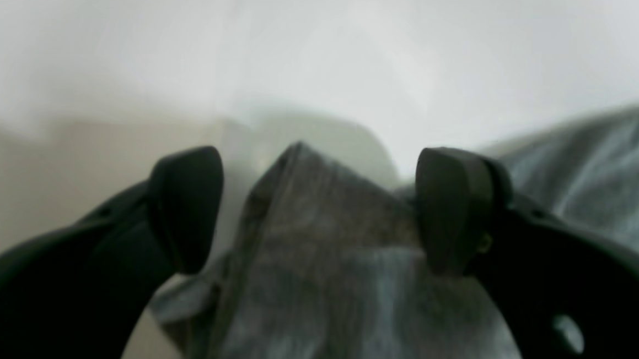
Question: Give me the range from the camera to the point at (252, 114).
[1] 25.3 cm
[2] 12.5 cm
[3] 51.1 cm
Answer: 2

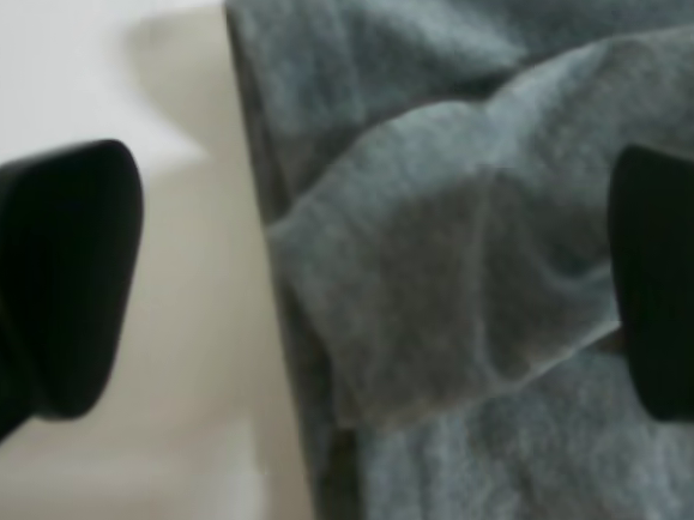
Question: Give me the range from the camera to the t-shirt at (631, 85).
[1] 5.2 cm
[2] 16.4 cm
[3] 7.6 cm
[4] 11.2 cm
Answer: 4

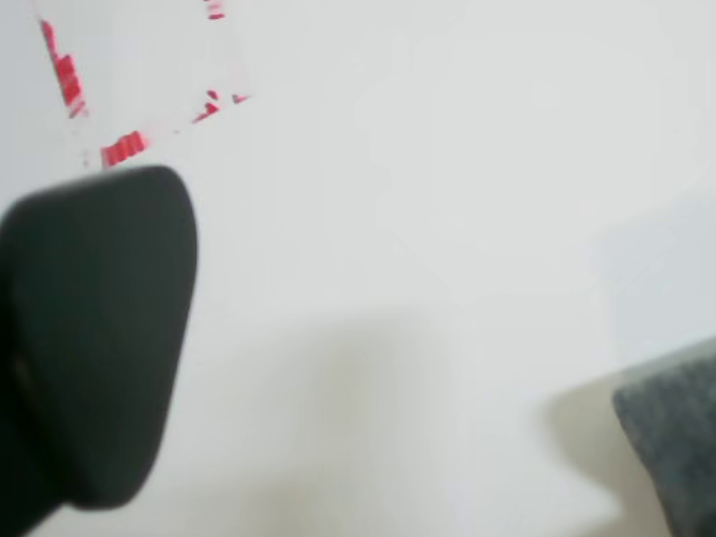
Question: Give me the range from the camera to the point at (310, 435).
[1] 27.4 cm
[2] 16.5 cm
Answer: 1

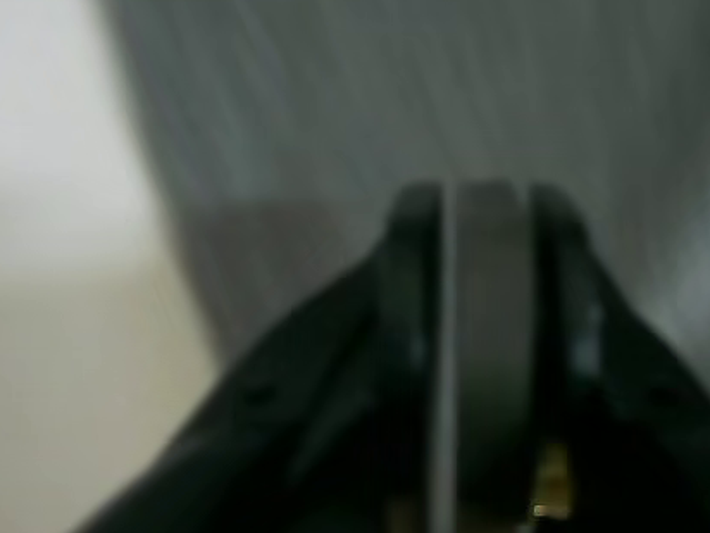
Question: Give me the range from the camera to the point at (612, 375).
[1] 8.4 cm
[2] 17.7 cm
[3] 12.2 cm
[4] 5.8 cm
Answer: 1

